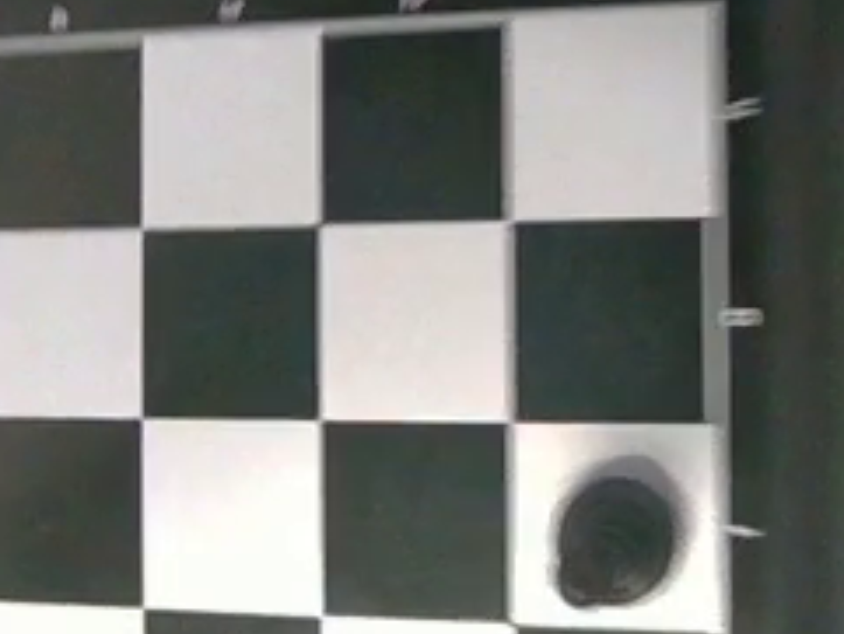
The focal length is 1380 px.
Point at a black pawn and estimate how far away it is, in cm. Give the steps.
Pixel: (614, 534)
Opposite edges: (616, 474), (616, 604)
Size in pixels = 604 - 474 = 130 px
Actual size ≈ 2.0 cm
Depth = focal length * actual size / size in pixels = 1380 * 2.0 / 130 = 21.2 cm
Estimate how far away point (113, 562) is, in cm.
22.8
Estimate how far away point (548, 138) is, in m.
0.214
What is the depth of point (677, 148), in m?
0.210
